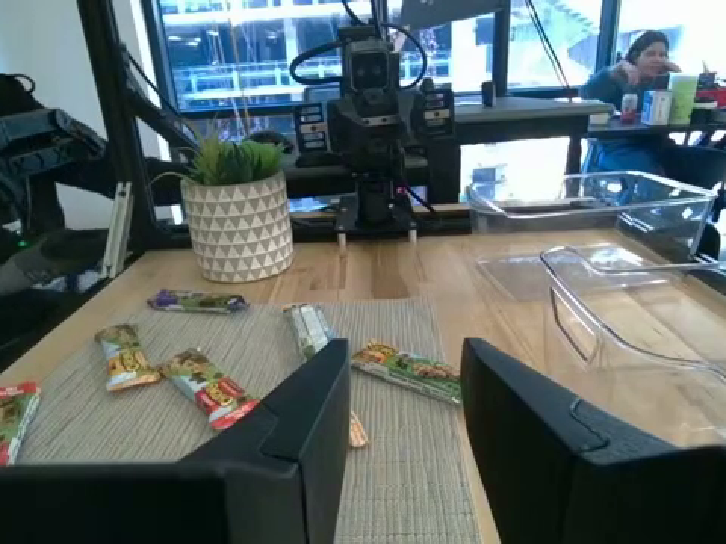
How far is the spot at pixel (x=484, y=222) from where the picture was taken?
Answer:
The depth is 0.761 m.
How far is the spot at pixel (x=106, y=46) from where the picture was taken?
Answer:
The depth is 0.647 m.
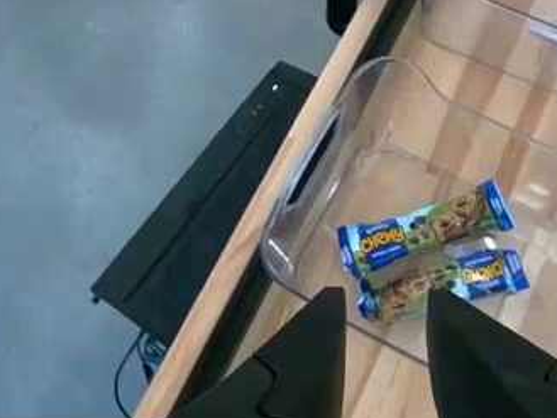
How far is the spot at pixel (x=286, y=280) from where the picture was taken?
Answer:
The depth is 0.422 m.
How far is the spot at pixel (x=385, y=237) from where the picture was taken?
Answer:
The depth is 0.404 m.
